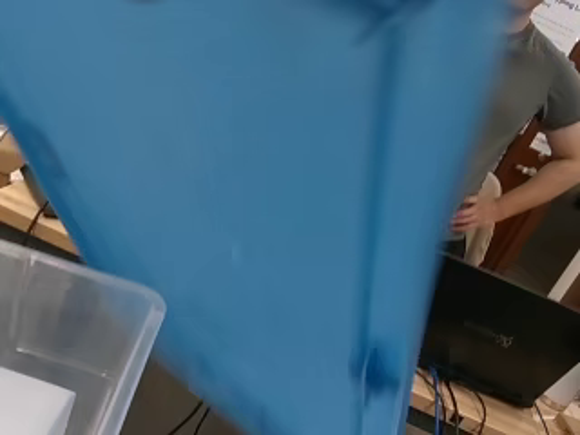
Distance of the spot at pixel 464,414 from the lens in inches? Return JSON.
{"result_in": 38.9}
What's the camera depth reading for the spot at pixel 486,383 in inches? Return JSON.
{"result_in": 41.3}
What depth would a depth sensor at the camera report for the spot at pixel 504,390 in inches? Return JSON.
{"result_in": 41.5}
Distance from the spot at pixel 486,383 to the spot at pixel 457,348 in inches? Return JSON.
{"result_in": 4.1}
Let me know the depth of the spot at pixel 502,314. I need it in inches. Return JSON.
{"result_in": 37.5}
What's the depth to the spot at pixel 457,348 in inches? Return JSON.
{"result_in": 39.8}
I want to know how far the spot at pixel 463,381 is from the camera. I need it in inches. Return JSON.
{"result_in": 41.4}
